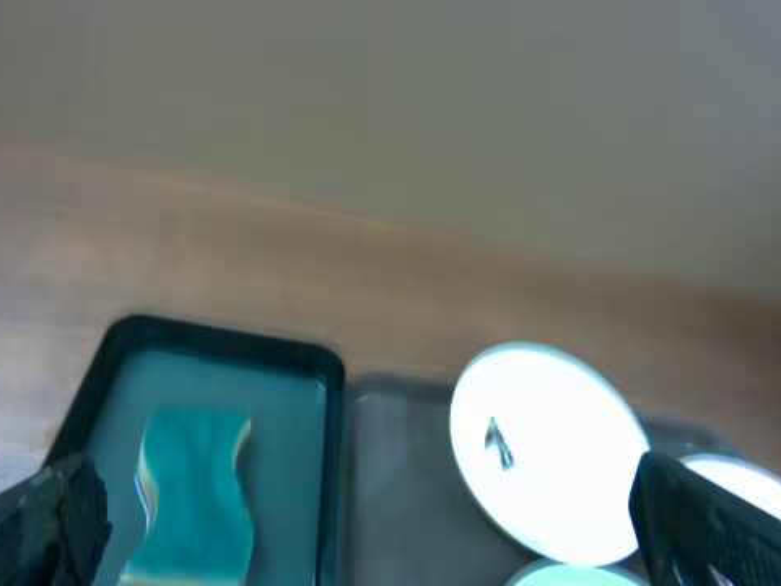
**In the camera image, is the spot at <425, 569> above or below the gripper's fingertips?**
below

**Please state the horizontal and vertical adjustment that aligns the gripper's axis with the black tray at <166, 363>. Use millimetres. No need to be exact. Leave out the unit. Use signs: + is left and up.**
164, -167

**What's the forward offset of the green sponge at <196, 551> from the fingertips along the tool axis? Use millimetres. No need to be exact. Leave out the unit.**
139

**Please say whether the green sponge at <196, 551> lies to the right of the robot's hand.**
no

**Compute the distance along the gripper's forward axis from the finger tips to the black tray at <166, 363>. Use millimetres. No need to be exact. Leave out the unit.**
289

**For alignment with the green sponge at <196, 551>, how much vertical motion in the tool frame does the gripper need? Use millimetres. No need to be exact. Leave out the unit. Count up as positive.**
-199

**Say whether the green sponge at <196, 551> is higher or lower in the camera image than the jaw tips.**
lower

